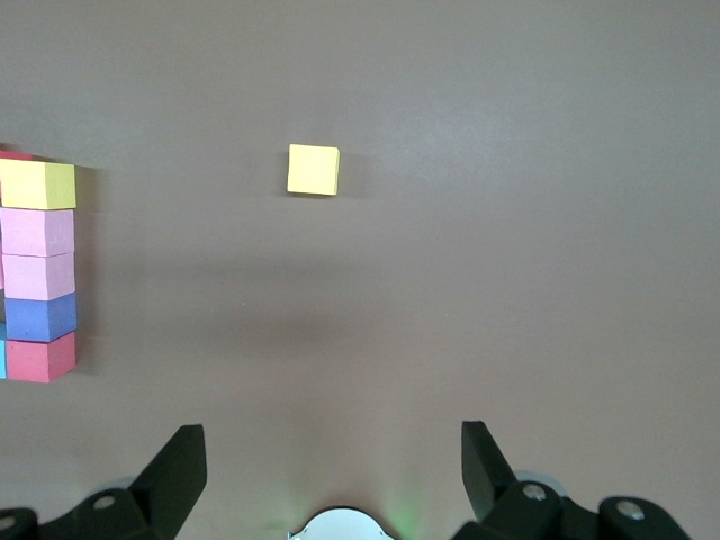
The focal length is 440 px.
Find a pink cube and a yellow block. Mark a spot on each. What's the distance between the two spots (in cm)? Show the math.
Pink cube: pixel (38, 233), depth ≈ 58.1 cm
Yellow block: pixel (313, 163), depth ≈ 56.0 cm
Gap across the image ≈ 38.3 cm
Depth gap = 58.1 - 56.0 = 2.1 cm
Straight-line distance = √(gap across the image² + depth gap²) = √(38.3² + 2.1²) = 38.4 cm
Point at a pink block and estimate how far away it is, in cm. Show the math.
Location: (36, 362)
Edge pixels: (39, 343), (44, 382)
Size in pixels = √((44 - 39)² + (382 - 343)²) = 39 px
True size ≈ 5.8 cm
Distance = focal length × true size / size in pixels = 440 × 5.8 / 39 = 65.4 cm
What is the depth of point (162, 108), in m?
0.606
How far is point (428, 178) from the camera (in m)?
0.619
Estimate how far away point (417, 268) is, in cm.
64.3
